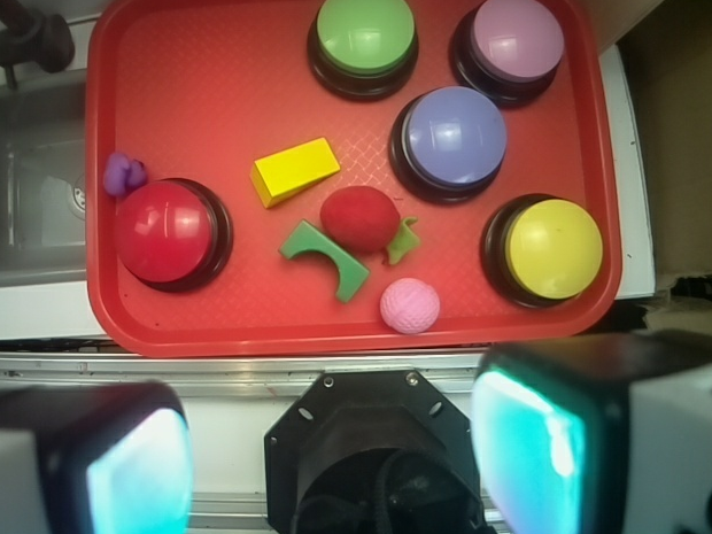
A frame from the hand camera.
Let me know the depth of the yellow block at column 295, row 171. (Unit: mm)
278 millimetres.
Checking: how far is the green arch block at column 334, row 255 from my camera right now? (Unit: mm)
263 millimetres.
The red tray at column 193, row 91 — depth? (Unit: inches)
11.4 inches.
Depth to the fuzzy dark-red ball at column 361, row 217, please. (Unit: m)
0.256 metres.
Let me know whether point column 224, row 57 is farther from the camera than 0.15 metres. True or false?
True.
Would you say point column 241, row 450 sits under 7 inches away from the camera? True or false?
False.
